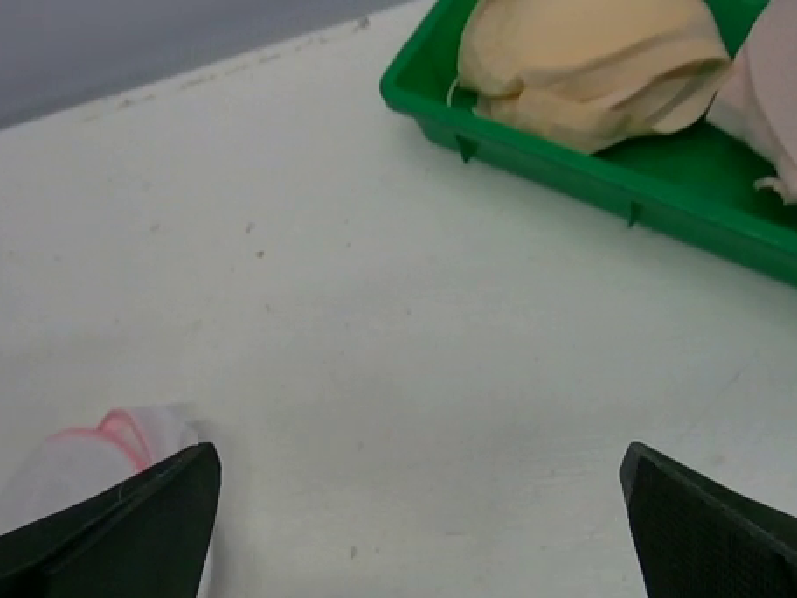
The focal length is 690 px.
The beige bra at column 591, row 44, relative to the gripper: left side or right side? right
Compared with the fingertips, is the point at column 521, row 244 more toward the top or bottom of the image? top
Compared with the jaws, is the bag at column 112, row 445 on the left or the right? left
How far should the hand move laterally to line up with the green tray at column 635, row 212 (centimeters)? right by 12.9 cm
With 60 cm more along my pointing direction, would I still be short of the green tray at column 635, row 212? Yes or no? no
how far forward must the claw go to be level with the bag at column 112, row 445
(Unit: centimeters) 18.5 cm
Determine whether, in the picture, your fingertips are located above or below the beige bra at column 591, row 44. below
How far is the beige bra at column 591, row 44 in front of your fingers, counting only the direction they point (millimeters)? 330 mm
